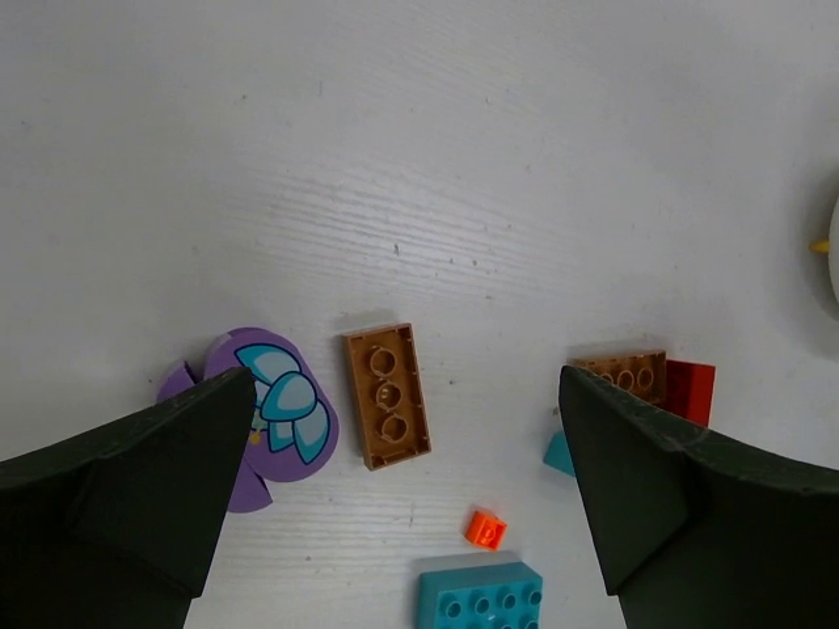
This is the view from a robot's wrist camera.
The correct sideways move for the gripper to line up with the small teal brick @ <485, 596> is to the right.
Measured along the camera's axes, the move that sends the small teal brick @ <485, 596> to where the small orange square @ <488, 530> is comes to 0 centimeters to the right, 3 centimeters up and 2 centimeters forward.
